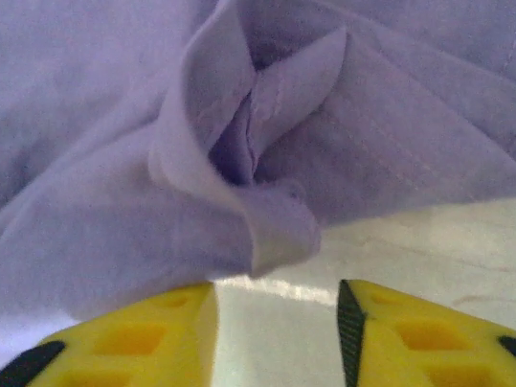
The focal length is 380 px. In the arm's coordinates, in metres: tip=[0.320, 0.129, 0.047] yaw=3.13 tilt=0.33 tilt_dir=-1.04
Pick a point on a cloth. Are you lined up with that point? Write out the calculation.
Cloth: pixel (198, 97)
Where the gripper would land: (295, 245)
Gap right in the picture ≈ -0.021 m
Gap up in the picture ≈ 0.050 m
Picture right, in the arm's axes = (cos(yaw), sin(yaw)) = (cos(3.13), sin(3.13)) = (-1.000, 0.012)
Picture up, in the arm's axes = (-sin(yaw), cos(yaw)) = (-0.012, -1.000)
Move = gap right × picture right + gap up × picture up = -0.021 × (-1.000, 0.012) + 0.050 × (-0.012, -1.000) = (0.020, -0.050) m
Target = tip + move = (0.320, 0.129) + (0.020, -0.050) = (0.340, 0.079) m
Distance to move = √(0.020² + (-0.050)²) = 0.054 m
Lined up (within 0.02 m)? 0.054 ≥ 0.02, so no
